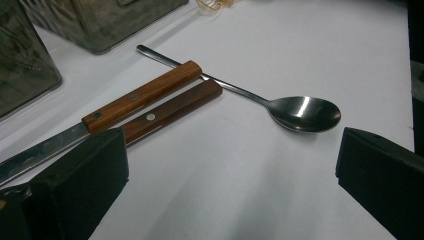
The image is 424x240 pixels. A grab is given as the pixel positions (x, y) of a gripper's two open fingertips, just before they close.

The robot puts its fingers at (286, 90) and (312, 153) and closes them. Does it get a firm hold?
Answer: Yes

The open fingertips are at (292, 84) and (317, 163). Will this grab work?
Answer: Yes

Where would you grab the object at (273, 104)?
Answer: [[292, 91], [309, 151]]

